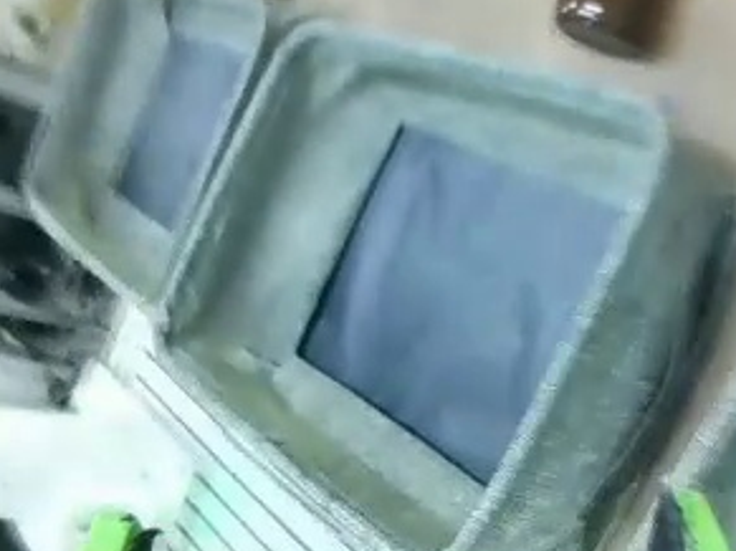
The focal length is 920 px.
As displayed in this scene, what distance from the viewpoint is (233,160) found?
0.56 meters

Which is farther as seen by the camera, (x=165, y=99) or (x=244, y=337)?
(x=165, y=99)

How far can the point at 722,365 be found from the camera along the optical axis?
0.41 m

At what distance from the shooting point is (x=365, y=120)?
1.926ft

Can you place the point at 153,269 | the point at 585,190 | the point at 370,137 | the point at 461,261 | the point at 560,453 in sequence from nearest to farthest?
the point at 560,453, the point at 585,190, the point at 461,261, the point at 370,137, the point at 153,269

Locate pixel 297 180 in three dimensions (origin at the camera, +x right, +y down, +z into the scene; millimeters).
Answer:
(-46, -61, 591)

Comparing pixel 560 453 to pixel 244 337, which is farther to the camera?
pixel 244 337

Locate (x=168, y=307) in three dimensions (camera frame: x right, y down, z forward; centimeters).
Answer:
(-12.3, 1.9, 55.6)

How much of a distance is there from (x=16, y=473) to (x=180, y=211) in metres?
0.32

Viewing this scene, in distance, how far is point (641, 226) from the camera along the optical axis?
13.82 inches

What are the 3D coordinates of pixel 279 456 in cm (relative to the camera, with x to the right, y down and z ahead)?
(-4.4, 9.0, 44.8)

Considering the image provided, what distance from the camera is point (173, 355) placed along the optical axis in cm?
54.6

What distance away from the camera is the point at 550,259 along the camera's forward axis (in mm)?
487

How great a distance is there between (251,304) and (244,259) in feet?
0.10

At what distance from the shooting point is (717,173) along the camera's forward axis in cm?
40.1

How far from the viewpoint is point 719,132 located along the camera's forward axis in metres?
0.44

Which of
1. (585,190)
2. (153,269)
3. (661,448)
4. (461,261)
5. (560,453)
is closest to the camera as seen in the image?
(560,453)

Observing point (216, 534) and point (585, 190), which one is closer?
point (585, 190)

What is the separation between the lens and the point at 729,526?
377 millimetres

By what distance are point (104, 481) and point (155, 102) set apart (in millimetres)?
374

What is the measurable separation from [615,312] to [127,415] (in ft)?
2.25

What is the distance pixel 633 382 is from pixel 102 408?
72.3cm

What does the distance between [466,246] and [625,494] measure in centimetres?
17.7
